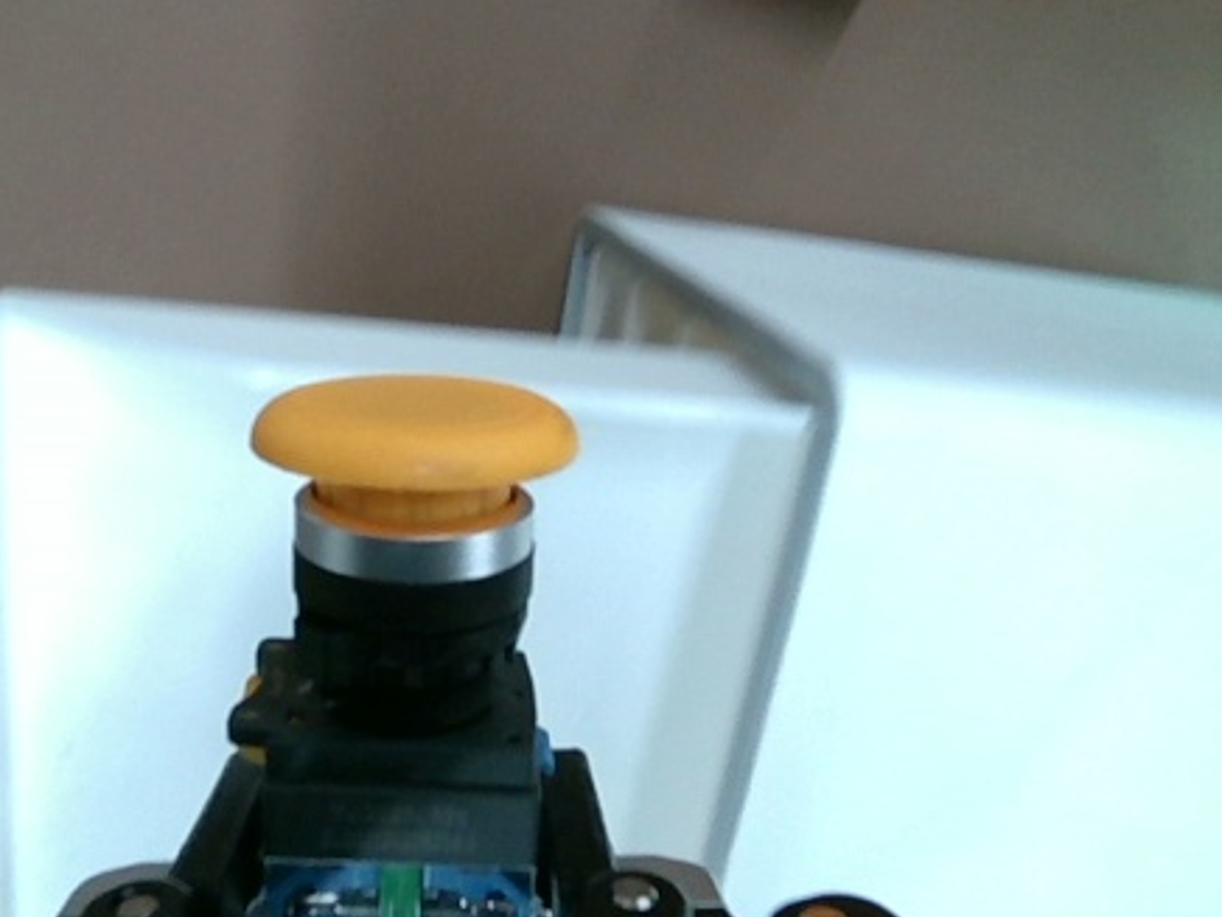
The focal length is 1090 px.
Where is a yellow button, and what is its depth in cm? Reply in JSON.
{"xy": [404, 450], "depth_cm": 12.8}
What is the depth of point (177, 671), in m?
0.32
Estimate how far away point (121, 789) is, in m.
0.33
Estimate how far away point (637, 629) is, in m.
0.34
